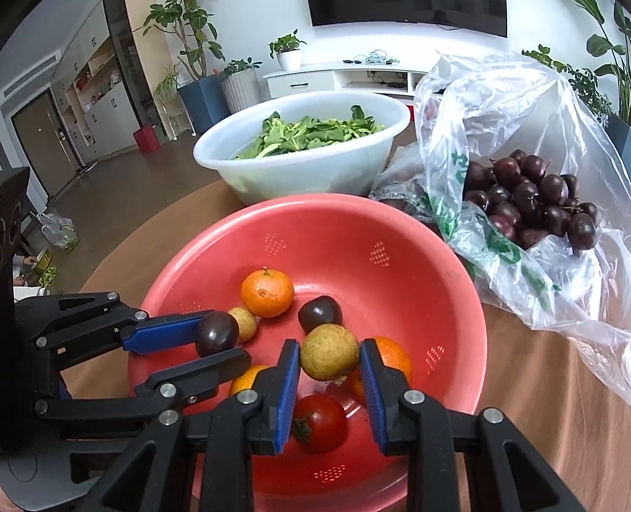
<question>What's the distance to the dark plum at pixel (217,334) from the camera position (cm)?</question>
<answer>12.3 cm</answer>
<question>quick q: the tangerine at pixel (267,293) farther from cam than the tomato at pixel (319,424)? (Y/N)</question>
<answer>Y</answer>
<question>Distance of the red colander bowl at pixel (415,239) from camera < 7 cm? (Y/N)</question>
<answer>N</answer>
